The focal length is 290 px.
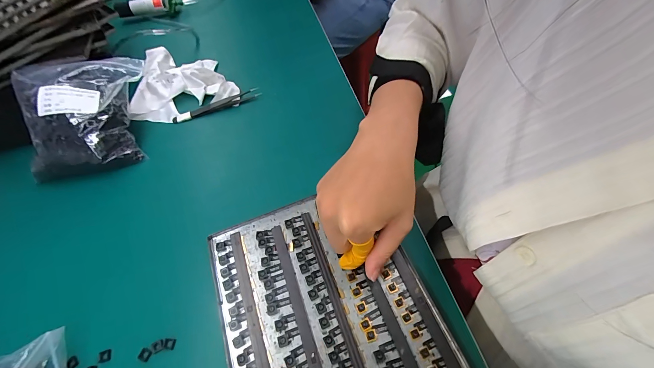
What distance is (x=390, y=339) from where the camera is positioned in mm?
241

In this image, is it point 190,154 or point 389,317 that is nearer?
point 389,317

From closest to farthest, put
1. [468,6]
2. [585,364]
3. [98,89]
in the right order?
[585,364]
[468,6]
[98,89]

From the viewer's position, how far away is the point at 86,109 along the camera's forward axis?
0.343 m

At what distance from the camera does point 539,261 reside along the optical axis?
178mm

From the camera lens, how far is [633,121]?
5.49 inches

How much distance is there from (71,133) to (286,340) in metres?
0.337

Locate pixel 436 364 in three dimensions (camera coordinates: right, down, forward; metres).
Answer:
(0.087, 0.145, 0.229)

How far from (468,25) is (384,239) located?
217 millimetres

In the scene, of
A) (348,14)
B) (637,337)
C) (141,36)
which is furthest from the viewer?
(348,14)

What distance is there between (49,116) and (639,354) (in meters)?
0.540

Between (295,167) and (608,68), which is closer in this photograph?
(608,68)

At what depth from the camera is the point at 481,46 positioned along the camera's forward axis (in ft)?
0.711

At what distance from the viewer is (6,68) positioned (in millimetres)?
347

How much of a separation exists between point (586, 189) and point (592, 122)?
3.5 centimetres

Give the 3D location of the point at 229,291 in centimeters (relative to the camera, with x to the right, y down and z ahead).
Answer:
(-9.2, 10.2, 27.1)

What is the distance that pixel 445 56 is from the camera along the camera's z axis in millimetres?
308

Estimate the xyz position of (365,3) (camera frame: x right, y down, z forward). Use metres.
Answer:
(0.114, -0.538, 0.851)

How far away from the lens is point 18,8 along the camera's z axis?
0.370m

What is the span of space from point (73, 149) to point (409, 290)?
1.328ft

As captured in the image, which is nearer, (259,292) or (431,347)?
(431,347)

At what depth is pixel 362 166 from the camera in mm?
228

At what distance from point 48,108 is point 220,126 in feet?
0.618
